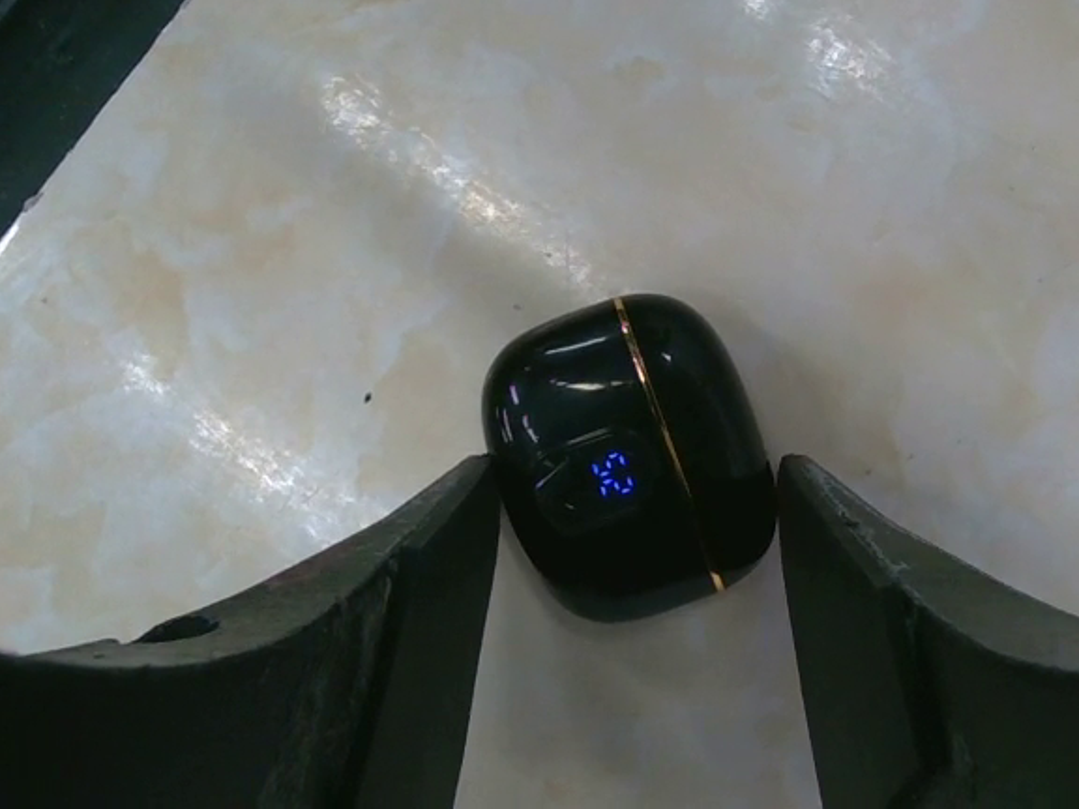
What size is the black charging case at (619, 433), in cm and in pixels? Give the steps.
True size ≈ 5.1 cm
Opposite edges: (579, 312), (676, 604)
Size in the image = √((676 - 579)² + (604 - 312)²) = 308 px
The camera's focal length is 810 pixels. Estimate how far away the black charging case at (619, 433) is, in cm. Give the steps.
Depth = focal length × true size / size in the image = 810 × 5.1 / 308 = 13.4 cm
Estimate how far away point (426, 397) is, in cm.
15.2
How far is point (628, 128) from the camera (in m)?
0.152
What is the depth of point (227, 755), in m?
0.054
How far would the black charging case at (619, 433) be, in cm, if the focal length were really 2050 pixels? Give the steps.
Depth = focal length × true size / size in the image = 2050 × 5.1 / 308 = 33.9 cm
